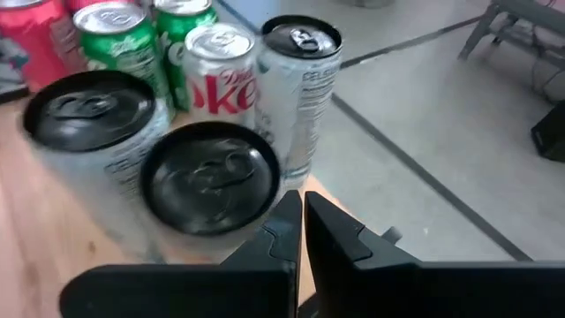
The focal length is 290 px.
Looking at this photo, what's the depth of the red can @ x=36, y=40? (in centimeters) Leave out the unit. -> 25.6
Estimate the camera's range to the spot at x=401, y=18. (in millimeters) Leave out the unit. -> 2835
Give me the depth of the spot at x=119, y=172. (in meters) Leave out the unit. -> 0.121
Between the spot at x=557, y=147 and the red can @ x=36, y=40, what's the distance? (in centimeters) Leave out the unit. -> 232.0
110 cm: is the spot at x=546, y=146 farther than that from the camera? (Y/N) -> Y
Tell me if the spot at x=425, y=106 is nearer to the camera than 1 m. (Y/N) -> N
